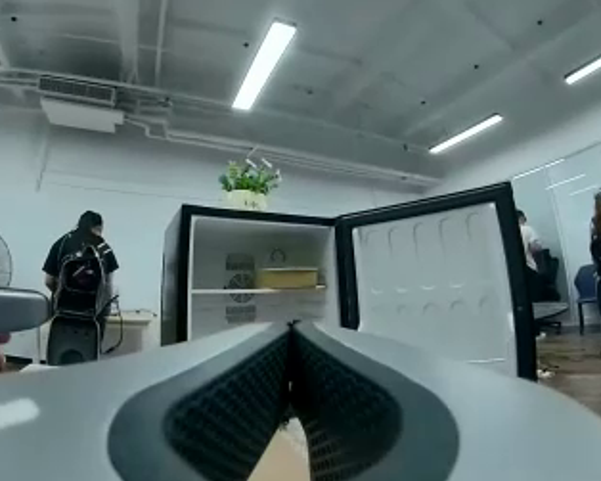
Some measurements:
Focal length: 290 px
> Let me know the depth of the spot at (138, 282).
It's about 320 centimetres away.
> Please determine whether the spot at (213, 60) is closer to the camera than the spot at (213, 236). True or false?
false
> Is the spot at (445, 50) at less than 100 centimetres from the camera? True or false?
false
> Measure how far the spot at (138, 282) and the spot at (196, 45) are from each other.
roughly 284 centimetres
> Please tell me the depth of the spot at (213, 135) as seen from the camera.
About 347 centimetres from the camera.
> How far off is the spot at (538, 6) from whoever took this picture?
It's 200 centimetres away.
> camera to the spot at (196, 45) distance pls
Somewhere near 264 centimetres.
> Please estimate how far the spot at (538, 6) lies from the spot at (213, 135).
Close to 426 centimetres.
